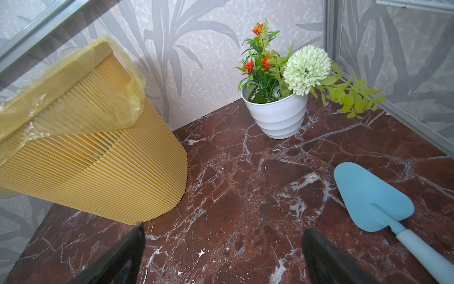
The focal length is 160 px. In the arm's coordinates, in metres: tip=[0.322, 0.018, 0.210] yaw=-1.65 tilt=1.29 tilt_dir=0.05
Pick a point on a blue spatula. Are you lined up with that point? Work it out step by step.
Blue spatula: pixel (377, 205)
Spot straight below the gripper: (279, 280)
Gap right in the picture ~ 0.154 m
Gap up in the picture ~ 0.067 m
Picture right, in the arm's axes = (cos(yaw), sin(yaw)) = (cos(-1.65), sin(-1.65)) = (-0.079, -0.997)
Picture up, in the arm's axes = (-sin(yaw), cos(yaw)) = (0.997, -0.079)
Move = gap right * picture right + gap up * picture up = 0.154 * (-0.079, -0.997) + 0.067 * (0.997, -0.079) = (0.055, -0.159) m
Goal = tip + move = (0.322, 0.018) + (0.055, -0.159) = (0.377, -0.141) m
Length of the move = sqrt(0.055**2 + (-0.159)**2) = 0.168 m
Lined up (within 0.02 m)? 0.168 >= 0.02, so no
